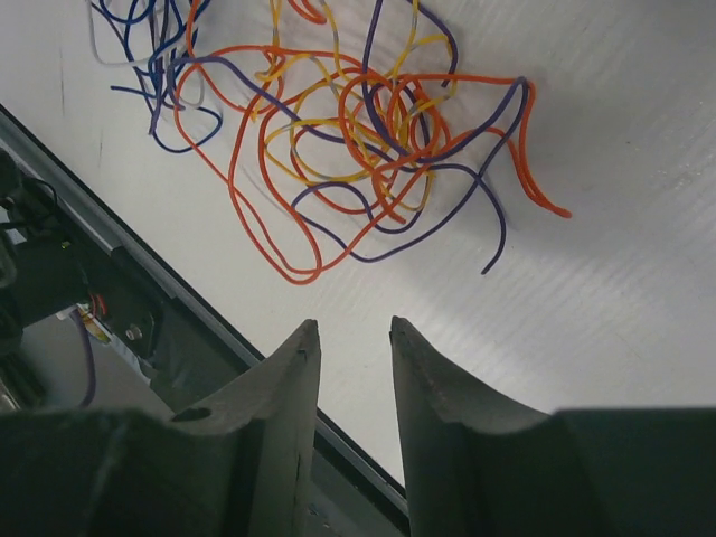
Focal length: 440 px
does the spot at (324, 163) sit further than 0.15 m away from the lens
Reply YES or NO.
YES
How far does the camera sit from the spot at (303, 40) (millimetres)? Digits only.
180
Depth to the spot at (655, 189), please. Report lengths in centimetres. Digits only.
13.7
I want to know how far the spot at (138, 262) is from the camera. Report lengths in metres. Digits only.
0.342
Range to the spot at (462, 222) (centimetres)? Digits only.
17.6
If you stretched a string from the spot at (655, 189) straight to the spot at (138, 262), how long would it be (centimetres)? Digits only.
33.8
